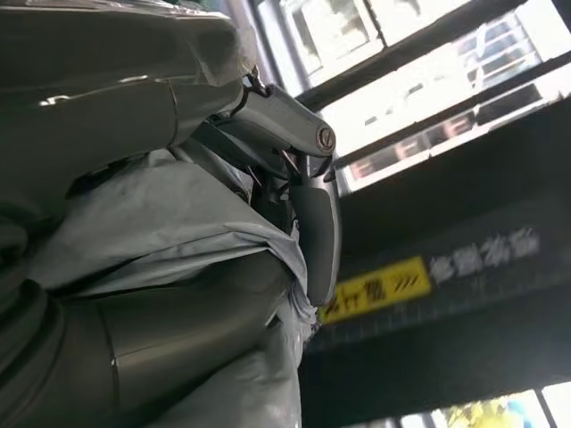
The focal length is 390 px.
Judging by eye, the spot at (x=471, y=196) is 21.8 centimeters from the camera.
The camera is separated from the spot at (x=466, y=346) by 20.6 centimeters.
Weighing the spot at (x=542, y=304) against the spot at (x=398, y=257) for camera distance, the nearer is the spot at (x=542, y=304).
